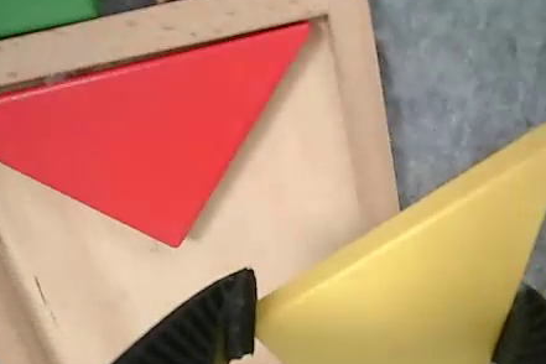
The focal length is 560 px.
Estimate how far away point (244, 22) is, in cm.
13.1
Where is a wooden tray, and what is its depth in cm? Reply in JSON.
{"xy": [62, 286], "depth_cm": 16.1}
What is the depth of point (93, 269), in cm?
15.9
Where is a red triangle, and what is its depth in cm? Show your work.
Location: (139, 139)
Opposite edges: (113, 68), (154, 237)
Size in pixels = √((154 − 113)² + (237 − 68)²) = 174 px
Real size ≈ 4.5 cm
Distance from the camera = focal length × real size ÷ size in pixels = 560 × 4.5 ÷ 174 = 14.5 cm
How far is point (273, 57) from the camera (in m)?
0.134
